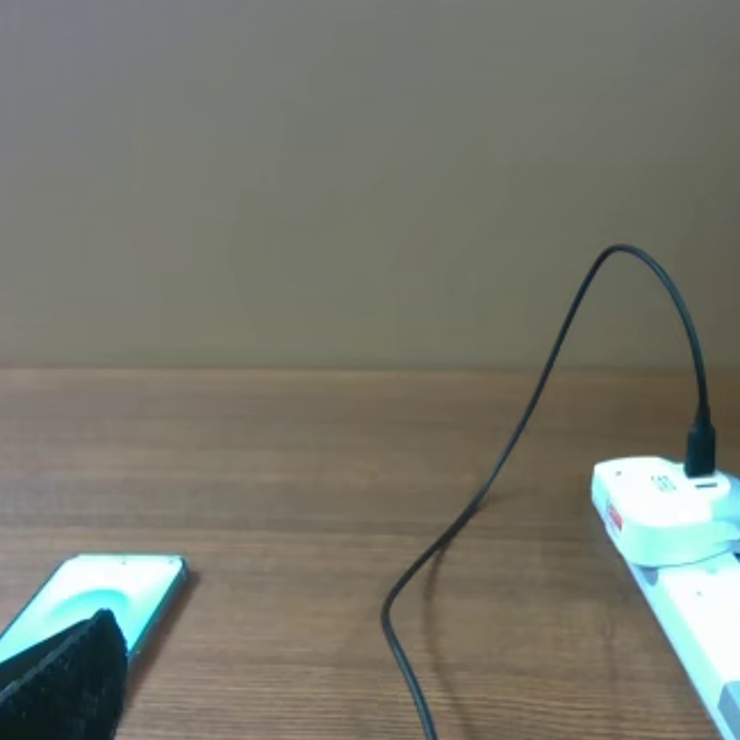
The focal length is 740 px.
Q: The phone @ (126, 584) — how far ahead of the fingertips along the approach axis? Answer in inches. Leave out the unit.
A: 8.9
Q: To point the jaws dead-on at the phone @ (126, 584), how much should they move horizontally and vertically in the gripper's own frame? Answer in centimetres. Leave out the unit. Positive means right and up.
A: [-18.2, -17.6]
